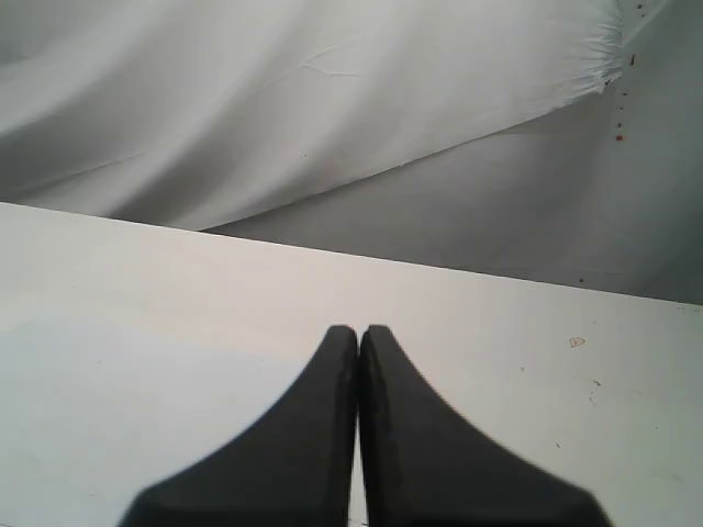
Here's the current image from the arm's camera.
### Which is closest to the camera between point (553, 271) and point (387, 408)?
The nearer one is point (387, 408).

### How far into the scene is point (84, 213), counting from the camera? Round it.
Looks like 122 cm.

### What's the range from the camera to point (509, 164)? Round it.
Point (509, 164) sits about 91 cm away.

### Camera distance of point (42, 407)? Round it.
Depth: 45 cm.

